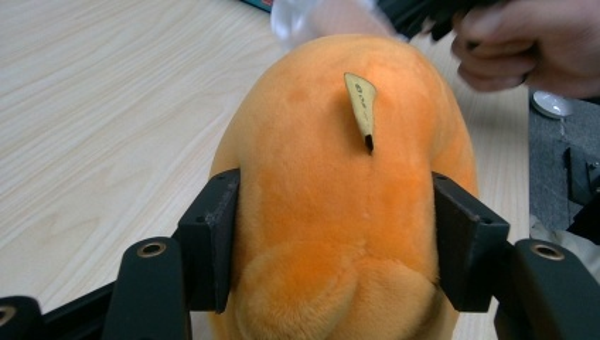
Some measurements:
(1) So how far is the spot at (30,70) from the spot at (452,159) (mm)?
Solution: I'd say 309 millimeters.
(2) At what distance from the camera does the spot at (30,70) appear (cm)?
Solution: Looks like 24.2 centimeters.
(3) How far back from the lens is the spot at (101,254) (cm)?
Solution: Somewhere near 15.9 centimeters.
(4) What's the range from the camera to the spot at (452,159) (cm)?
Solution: Its depth is about 9.7 centimeters.
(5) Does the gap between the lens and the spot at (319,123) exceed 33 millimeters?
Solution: yes
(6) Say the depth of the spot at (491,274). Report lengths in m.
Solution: Roughly 0.068 meters.
